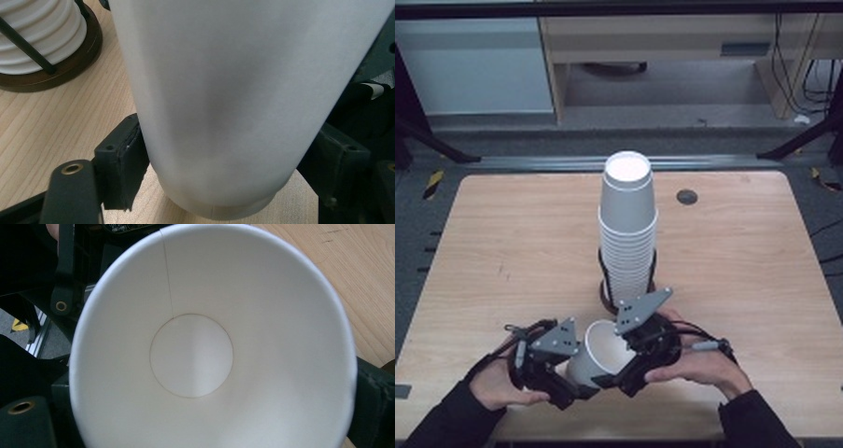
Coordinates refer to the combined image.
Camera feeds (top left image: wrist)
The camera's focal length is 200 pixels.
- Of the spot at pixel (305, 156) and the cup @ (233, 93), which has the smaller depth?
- The cup @ (233, 93) is closer.
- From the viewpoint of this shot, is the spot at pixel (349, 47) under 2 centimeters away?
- no
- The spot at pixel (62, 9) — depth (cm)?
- Maybe 14.7 centimeters.
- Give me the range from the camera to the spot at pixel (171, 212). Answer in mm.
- The spot at pixel (171, 212) sits about 136 millimeters away.
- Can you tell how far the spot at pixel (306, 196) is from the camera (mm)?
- The spot at pixel (306, 196) sits about 145 millimeters away.
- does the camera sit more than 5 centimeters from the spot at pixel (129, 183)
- yes
